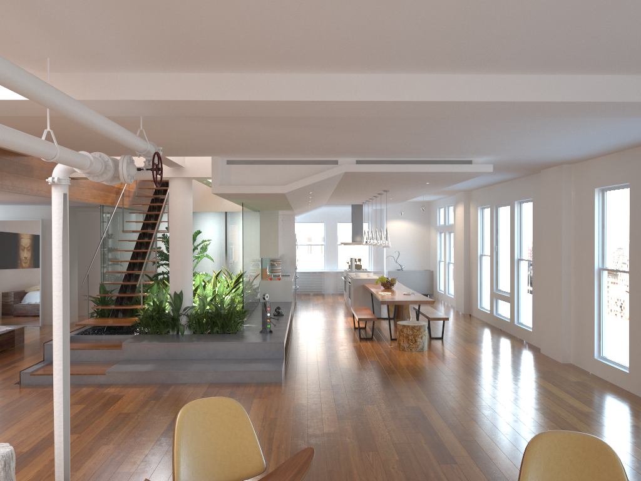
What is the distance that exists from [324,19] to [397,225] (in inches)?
539

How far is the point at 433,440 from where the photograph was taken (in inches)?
187

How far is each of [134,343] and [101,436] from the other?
239cm

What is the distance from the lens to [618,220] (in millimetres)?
6618

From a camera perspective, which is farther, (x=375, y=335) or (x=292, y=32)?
(x=375, y=335)

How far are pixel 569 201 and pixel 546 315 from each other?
170 centimetres

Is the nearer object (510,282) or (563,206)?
(563,206)

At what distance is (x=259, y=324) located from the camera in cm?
867

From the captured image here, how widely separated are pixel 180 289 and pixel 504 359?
4.67 m

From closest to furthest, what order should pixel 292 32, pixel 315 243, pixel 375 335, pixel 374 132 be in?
1. pixel 292 32
2. pixel 374 132
3. pixel 375 335
4. pixel 315 243

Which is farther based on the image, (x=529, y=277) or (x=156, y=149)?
(x=529, y=277)

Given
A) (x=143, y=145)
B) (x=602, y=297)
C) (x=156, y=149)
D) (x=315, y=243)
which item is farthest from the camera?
(x=315, y=243)

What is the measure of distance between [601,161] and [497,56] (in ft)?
14.1

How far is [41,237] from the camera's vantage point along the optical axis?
10.8 m

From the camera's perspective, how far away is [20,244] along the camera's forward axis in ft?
35.5

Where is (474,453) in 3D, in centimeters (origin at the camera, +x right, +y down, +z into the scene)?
(124, 171, 446)

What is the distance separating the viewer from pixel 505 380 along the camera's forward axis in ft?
22.0

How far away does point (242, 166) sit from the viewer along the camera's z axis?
6.82 metres

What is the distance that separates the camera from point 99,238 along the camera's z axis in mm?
12233

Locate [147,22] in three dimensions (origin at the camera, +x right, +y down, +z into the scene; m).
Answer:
(-0.84, -1.06, 2.70)

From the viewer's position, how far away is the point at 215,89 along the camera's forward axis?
11.6 ft

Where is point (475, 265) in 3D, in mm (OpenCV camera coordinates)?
(3311, 542, 11863)

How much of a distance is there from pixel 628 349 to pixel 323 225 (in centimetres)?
1109
